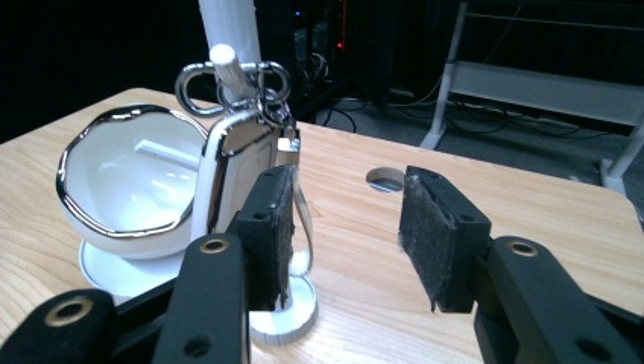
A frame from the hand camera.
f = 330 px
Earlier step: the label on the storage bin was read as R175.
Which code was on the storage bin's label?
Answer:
The storage bin's label read R175.
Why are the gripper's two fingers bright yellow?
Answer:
They're not yellow; they're black.
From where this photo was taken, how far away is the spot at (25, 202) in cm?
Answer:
38.6cm
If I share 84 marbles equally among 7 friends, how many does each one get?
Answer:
Each friend gets 12 marbles.
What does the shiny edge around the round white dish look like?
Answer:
Wavy and silver, like chrome
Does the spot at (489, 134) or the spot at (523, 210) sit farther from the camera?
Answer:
the spot at (489, 134)
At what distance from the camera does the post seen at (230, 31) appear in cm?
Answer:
12.8cm
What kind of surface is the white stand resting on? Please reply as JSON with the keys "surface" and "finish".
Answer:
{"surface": "tabletop", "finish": "light wood grain"}
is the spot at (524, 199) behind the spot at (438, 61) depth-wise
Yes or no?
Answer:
no
